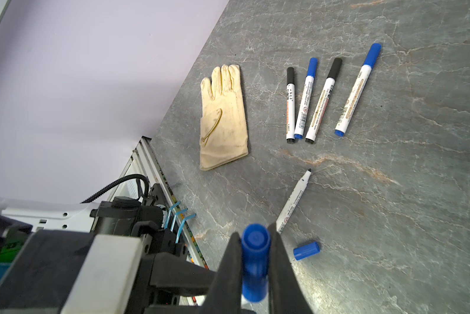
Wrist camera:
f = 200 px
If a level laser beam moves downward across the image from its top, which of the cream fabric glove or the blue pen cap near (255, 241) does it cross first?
The cream fabric glove

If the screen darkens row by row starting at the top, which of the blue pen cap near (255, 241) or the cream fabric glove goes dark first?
The cream fabric glove

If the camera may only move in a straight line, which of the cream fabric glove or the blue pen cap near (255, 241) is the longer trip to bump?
The cream fabric glove

